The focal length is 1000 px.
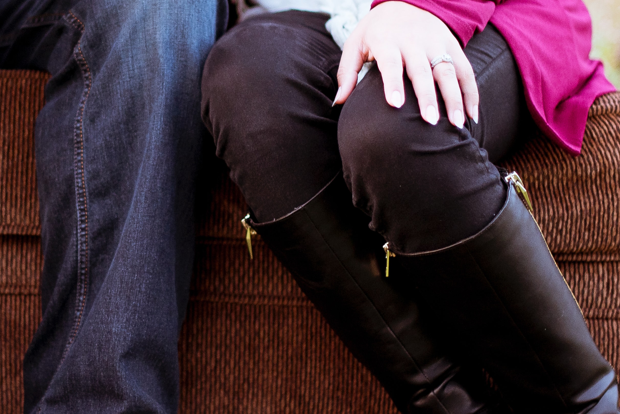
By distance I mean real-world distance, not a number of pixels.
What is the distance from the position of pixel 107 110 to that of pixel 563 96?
0.63 meters

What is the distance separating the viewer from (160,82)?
4.10ft

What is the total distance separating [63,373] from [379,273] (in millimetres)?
408

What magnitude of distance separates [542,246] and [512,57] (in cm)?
27

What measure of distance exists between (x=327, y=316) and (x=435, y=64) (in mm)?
344

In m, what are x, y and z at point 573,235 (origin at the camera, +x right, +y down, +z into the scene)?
(0.34, 0.04, 1.39)

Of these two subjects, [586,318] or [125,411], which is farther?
[586,318]

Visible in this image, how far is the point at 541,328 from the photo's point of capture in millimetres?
1244

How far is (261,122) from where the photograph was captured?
1.21 metres

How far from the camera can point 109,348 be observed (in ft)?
3.96

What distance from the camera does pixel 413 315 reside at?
4.19 ft

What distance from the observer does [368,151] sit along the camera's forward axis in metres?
1.17

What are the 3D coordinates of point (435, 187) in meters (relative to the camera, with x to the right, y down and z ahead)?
(0.14, -0.02, 1.17)

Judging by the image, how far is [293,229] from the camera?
4.01ft

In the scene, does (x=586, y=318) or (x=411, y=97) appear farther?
(x=586, y=318)

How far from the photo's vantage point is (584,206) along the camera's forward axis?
1.39 metres

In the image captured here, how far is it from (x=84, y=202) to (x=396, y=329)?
1.38 feet

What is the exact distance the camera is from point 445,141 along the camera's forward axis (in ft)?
3.88

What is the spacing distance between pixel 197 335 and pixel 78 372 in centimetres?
22

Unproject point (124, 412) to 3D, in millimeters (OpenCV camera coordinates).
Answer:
(-224, 247, 1208)
